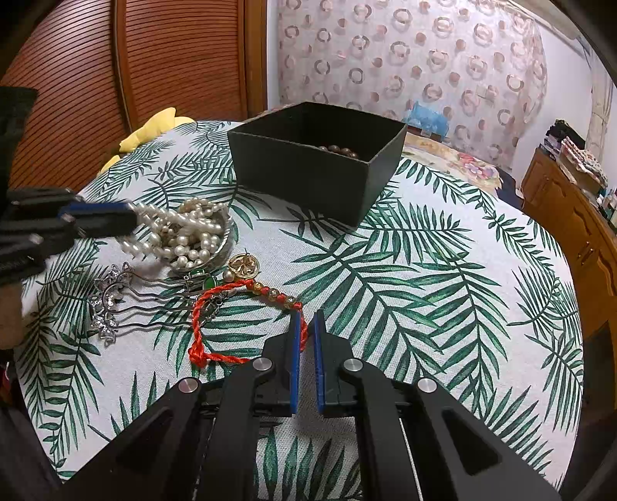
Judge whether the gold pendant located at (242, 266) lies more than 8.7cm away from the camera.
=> yes
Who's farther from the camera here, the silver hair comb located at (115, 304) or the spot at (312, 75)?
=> Probably the spot at (312, 75).
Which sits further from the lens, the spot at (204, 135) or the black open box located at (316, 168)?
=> The spot at (204, 135) is further away.
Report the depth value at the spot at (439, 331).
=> Maybe 12.5cm.
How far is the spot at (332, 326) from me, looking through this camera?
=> Maybe 13.0cm.
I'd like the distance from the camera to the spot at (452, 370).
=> Its depth is about 10.9cm.
